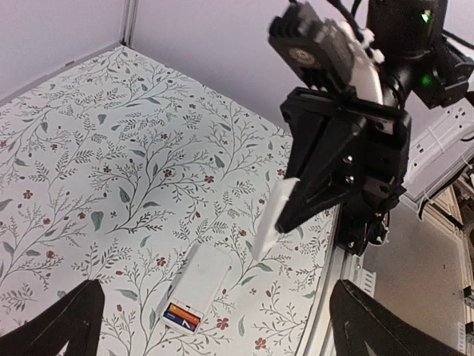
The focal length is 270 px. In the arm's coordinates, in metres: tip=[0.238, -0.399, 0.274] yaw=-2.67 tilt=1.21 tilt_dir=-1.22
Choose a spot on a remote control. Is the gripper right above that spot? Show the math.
Remote control: at (206, 276)
Where the gripper would land: (151, 344)
Gap right in the image ≈ 0.063 m
Gap up in the image ≈ 0.098 m
Image right, in the arm's axes = (cos(yaw), sin(yaw)) = (cos(-2.67), sin(-2.67)) = (-0.891, -0.454)
Image up, in the arm's axes = (-sin(yaw), cos(yaw)) = (0.454, -0.891)
Move = gap right × image right + gap up × image up = 0.063 × (-0.891, -0.454) + 0.098 × (0.454, -0.891) = (-0.012, -0.116) m
New position = tip + move = (0.238, -0.399) + (-0.012, -0.116) = (0.226, -0.515) m
Length of the move = √((-0.012)² + (-0.116)²) = 0.117 m
Lined up (within 0.02 m)? 0.117 ≥ 0.02, so no
